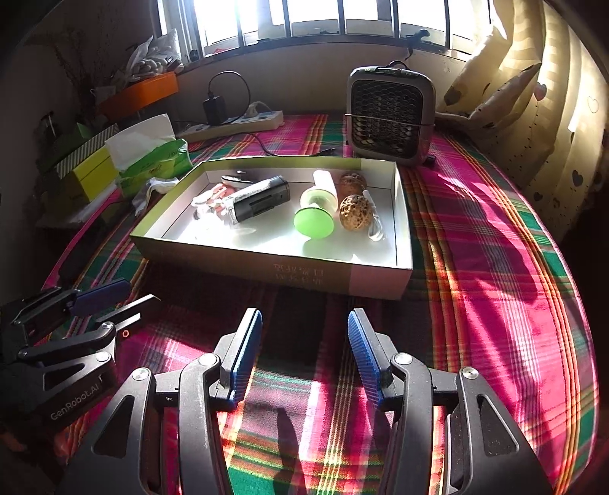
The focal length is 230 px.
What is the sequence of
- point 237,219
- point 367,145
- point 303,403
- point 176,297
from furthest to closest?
point 367,145 > point 237,219 > point 176,297 > point 303,403

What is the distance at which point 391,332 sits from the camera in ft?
0.462

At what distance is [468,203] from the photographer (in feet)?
0.735

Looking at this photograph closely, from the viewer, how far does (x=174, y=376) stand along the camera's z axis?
6.9 centimetres

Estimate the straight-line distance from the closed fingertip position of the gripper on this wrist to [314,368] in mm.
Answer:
33

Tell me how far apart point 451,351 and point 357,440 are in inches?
3.29

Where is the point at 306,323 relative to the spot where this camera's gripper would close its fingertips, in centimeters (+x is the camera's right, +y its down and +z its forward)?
(0.2, 0.9, 2.4)

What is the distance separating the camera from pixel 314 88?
0.497m

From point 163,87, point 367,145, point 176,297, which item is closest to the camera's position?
point 176,297

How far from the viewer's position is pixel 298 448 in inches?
3.85

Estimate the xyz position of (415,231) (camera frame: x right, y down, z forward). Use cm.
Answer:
(10.5, -2.2, 20.0)

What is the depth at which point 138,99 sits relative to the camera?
0.401 meters

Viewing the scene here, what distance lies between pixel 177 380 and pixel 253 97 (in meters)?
0.679

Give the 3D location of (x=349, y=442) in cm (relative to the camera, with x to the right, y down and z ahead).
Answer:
(2.6, 10.4, 9.7)

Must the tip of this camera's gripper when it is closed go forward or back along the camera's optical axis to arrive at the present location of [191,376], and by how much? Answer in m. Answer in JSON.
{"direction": "back", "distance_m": 0.062}

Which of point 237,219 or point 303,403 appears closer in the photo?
point 303,403

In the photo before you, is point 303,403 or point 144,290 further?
point 144,290

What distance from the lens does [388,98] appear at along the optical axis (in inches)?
8.78

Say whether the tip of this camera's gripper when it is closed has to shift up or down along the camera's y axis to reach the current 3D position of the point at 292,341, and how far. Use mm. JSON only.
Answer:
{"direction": "down", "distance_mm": 19}

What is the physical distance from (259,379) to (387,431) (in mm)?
83

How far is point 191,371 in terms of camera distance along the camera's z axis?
6.9 centimetres

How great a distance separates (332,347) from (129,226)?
1.001ft

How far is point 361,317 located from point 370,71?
28.4 cm

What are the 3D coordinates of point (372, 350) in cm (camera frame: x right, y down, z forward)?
(2.8, 3.7, 8.4)

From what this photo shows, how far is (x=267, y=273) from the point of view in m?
0.164

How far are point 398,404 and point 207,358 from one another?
0.071 meters

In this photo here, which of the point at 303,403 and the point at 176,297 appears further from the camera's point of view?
the point at 176,297
